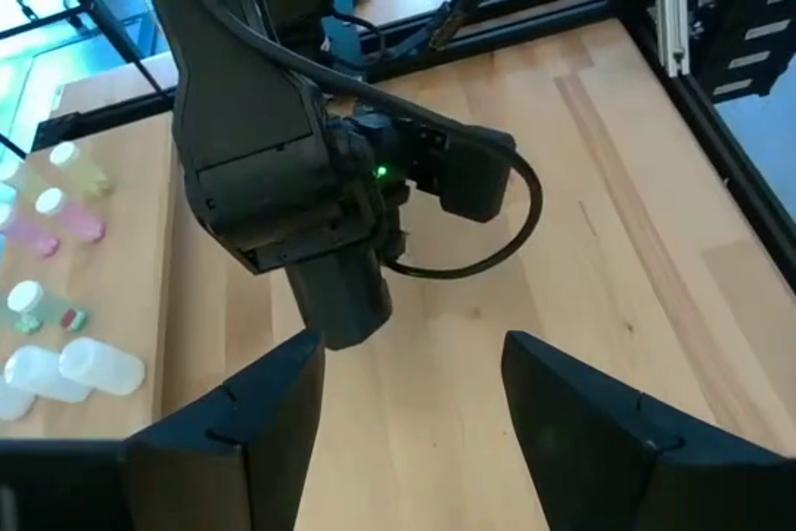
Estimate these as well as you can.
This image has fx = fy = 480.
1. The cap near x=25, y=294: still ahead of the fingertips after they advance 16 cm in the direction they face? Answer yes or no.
yes
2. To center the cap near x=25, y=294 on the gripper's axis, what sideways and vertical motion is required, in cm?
Go 29.6 cm left and 9.6 cm down.
